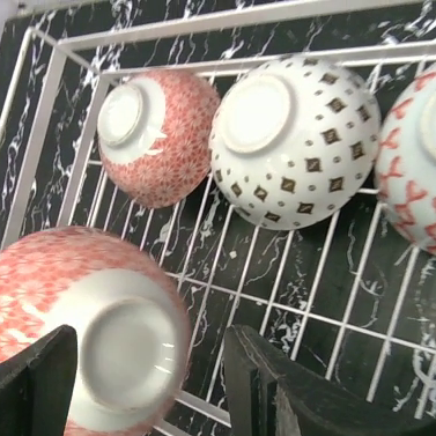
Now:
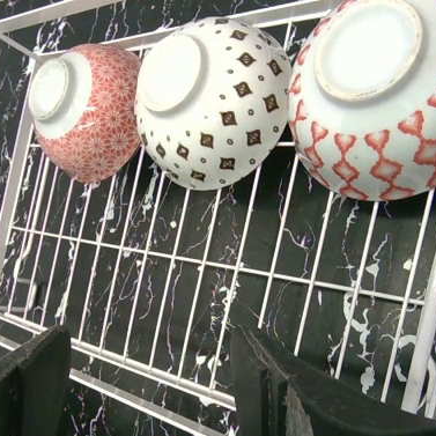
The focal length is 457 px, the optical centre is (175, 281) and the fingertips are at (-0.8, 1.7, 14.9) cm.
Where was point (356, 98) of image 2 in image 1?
out of view
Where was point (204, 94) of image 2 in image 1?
[290, 139]
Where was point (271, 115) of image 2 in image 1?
[356, 162]
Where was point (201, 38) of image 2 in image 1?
[290, 80]
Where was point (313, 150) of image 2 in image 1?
[406, 209]
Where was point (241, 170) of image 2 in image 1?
[318, 215]
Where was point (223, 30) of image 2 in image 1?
[313, 72]
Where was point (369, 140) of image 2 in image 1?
out of view
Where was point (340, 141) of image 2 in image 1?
out of view
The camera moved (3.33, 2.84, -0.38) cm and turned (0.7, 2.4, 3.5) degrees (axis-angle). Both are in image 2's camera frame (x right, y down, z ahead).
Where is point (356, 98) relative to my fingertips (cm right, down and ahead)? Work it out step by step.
In image 1: out of view, so can't triangulate
Estimated depth ≈ 21.0 cm
Right of the camera = (x - centre x) * depth / focal length = (356 - 175) * 21.0 / 457 = 8.3 cm
Down from the camera = (y - centre y) * depth / focal length = (98 - 281) * 21.0 / 457 = -8.4 cm
From the fingertips = (right, down, depth) - fingertips = (8.3, -8.4, 21.0) - (-0.8, 1.7, 14.9) = (9.1, -10.1, 6.1) cm
Is that point where the fingertips would close? no
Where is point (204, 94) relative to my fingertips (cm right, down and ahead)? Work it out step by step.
In image 1: (290, 139)
Lens distortion: small
Corrected for the turn = (290, 139) rotated by (-0.7, -2.4, -3.5) degrees = (261, 140)
Disparity in x = 261 - 204 = 57 px
Pixels from centre = 261 - 175 = 86 px
Depth = (focal length * move right - pixels from centre * move ahead) / disparity = (457 * 3.33 - 86 * (-0.38)) / 57 = (1521.81 - (-32.68)) / 57 = 1554.49 / 57 = 27.3 cm
Right of the camera = (x - centre x) * depth / focal length = (204 - 175) * 27.3 / 457 = 1.7 cm
Down from the camera = (y - centre y) * depth / focal length = (94 - 281) * 27.3 / 457 = -11.2 cm
From the fingertips = (right, down, depth) - fingertips = (1.7, -11.2, 27.3) - (-0.8, 1.7, 14.9) = (2.5, -12.9, 12.4) cm
Is that point where the fingertips would close? no
